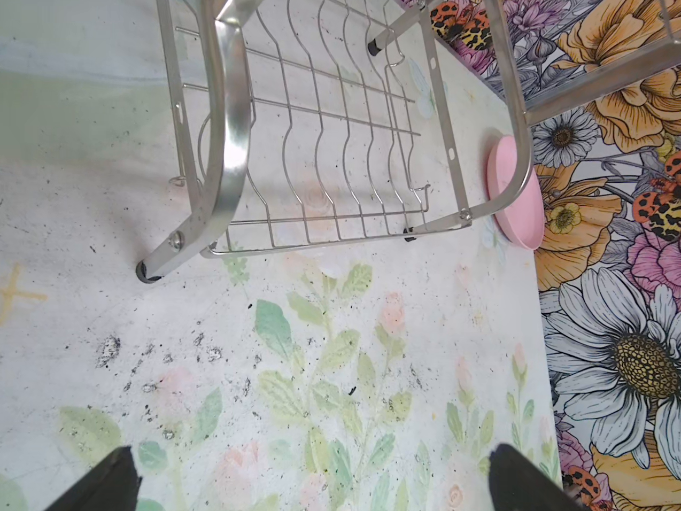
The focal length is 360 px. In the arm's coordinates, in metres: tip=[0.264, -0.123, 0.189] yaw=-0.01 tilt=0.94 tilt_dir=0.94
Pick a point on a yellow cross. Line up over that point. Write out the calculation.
Yellow cross: pixel (9, 292)
Going straight down, the gripper lands at: (135, 408)
Gap right in the picture ≈ -0.072 m
Gap up in the picture ≈ 0.062 m
Picture right, in the arm's axes = (cos(yaw), sin(yaw)) = (cos(-0.01), sin(-0.01)) = (1.000, -0.010)
Picture up, in the arm's axes = (-sin(yaw), cos(yaw)) = (0.010, 1.000)
Move = gap right * picture right + gap up * picture up = -0.072 * (1.000, -0.010) + 0.062 * (0.010, 1.000) = (-0.071, 0.063) m
Goal = tip + move = (0.264, -0.123) + (-0.071, 0.063) = (0.193, -0.060) m
Distance to move = sqrt((-0.071)^2 + 0.063^2) = 0.095 m
Already lined up (within 0.02 m)? 0.095 >= 0.02, so no
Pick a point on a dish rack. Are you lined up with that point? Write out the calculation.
Dish rack: pixel (308, 171)
Going straight down, the gripper lands at: (135, 408)
Gap right in the picture ≈ 0.136 m
Gap up in the picture ≈ 0.196 m
Picture right, in the arm's axes = (cos(yaw), sin(yaw)) = (cos(-0.01), sin(-0.01)) = (1.000, -0.010)
Picture up, in the arm's axes = (-sin(yaw), cos(yaw)) = (0.010, 1.000)
Move = gap right * picture right + gap up * picture up = 0.136 * (1.000, -0.010) + 0.196 * (0.010, 1.000) = (0.138, 0.195) m
Goal = tip + move = (0.264, -0.123) + (0.138, 0.195) = (0.402, 0.072) m
Distance to move = sqrt(0.138^2 + 0.195^2) = 0.239 m
Lined up (within 0.02 m)? 0.239 >= 0.02, so no
